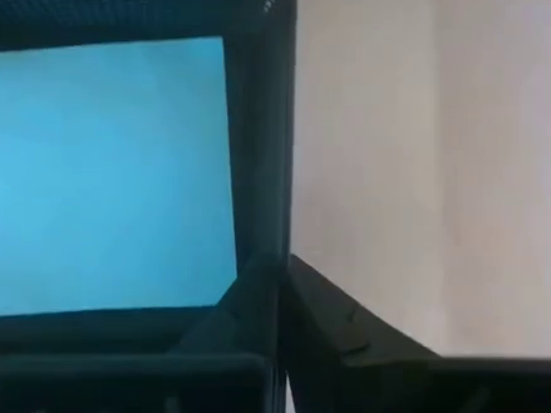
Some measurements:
From the camera, how far is the spot at pixel (522,25)? [m] 0.148 metres, roughly.
Kindly provide the distance between the spot at pixel (401,273) and the spot at pixel (320,99). [m] Around 0.067 metres.
Camera-to-spot at pixel (188,79) range? [m] 0.130 metres, roughly.
What's the camera depth reading for the spot at pixel (129,53)? [m] Approximately 0.127 metres.
